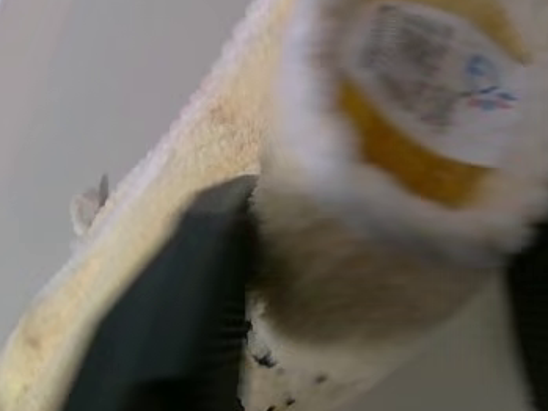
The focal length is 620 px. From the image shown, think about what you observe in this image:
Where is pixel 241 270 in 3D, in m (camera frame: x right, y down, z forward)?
(-0.004, 0.008, 0.077)

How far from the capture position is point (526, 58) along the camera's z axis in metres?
0.086

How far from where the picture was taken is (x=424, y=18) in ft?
0.303

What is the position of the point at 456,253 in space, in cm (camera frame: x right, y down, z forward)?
(2.1, 0.5, 7.1)

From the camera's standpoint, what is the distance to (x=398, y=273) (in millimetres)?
75

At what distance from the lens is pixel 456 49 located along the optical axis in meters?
0.090

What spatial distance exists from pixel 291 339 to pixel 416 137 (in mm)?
35

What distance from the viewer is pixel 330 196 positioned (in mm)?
74

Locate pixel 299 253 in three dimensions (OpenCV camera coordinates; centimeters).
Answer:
(0.3, 0.6, 8.1)

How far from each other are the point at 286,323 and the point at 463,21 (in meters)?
0.053

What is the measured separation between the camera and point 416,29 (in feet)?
0.300

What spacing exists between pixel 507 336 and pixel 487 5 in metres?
0.051

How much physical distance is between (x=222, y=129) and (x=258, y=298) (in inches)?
2.24

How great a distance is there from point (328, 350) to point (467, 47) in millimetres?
49

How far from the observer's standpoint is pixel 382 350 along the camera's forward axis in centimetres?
9.0

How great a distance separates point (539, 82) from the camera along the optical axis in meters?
0.083

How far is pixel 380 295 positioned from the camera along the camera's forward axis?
0.080 metres
